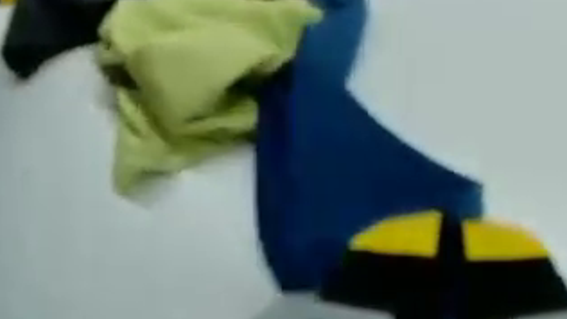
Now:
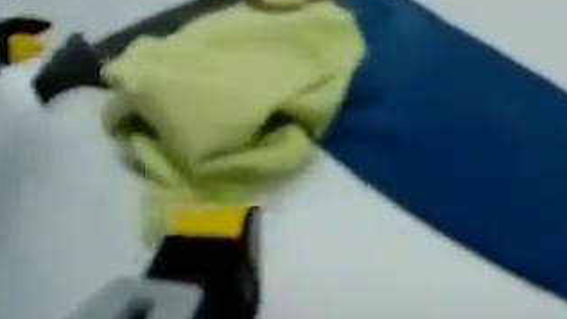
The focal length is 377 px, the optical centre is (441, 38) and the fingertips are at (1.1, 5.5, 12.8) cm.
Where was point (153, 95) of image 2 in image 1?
[142, 55]
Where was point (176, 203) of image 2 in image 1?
[149, 154]
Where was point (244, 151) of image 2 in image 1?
[218, 116]
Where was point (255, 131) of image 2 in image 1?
[223, 98]
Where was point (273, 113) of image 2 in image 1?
[237, 83]
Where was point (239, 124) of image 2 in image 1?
[214, 92]
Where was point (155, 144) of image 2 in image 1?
[136, 98]
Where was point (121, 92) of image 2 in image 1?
[110, 47]
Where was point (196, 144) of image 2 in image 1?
[179, 105]
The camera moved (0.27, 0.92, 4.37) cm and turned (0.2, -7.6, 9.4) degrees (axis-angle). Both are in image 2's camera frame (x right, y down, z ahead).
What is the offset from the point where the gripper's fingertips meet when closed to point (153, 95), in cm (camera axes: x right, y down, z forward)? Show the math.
Match in image 1: (142, 55)
Lens distortion: too large to triangulate
Depth ≈ 17.4 cm
Right of the camera ≈ -17.2 cm
Down from the camera ≈ 3.4 cm
Offset = (right, down, depth) − fingertips = (-17.2, 3.4, 17.4) − (1.1, 5.5, 12.8) = (-18.3, -2.1, 4.6) cm
Between the fingers? no
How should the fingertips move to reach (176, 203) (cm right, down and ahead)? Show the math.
Match in image 1: (149, 154)
Lens distortion: too large to triangulate
Depth ≈ 17.7 cm
Right of the camera ≈ -16.7 cm
Down from the camera ≈ 10.4 cm
Offset = (right, down, depth) − fingertips = (-16.7, 10.4, 17.7) − (1.1, 5.5, 12.8) = (-17.8, 4.9, 4.9) cm
Between the fingers? no
